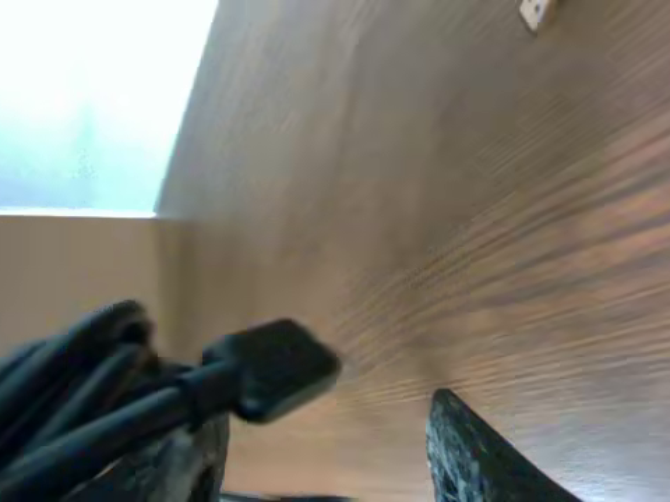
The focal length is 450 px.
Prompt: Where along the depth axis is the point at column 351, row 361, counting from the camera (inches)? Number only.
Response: 10.6

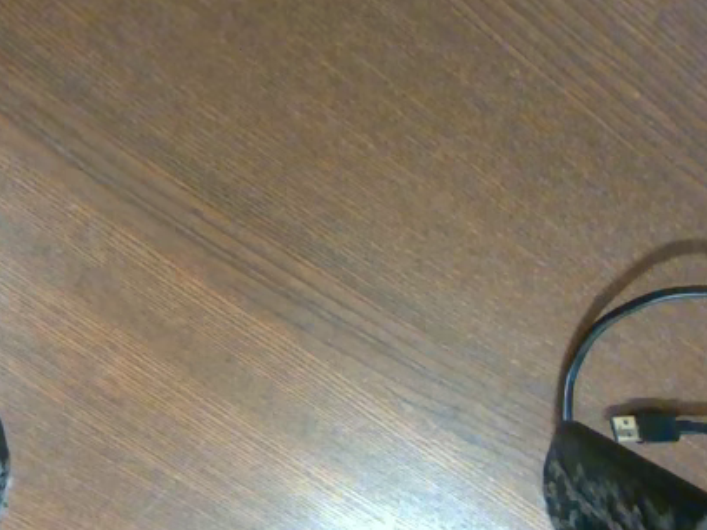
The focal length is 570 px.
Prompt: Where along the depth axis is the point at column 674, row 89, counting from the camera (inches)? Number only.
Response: 11.7

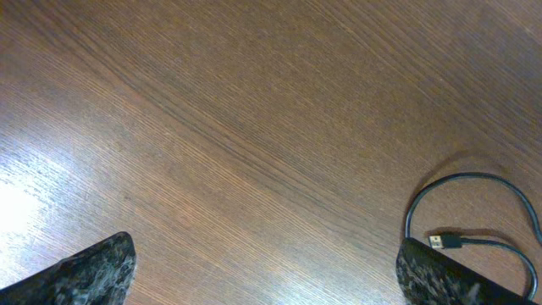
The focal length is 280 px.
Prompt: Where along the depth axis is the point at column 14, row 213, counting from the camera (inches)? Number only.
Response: 11.0

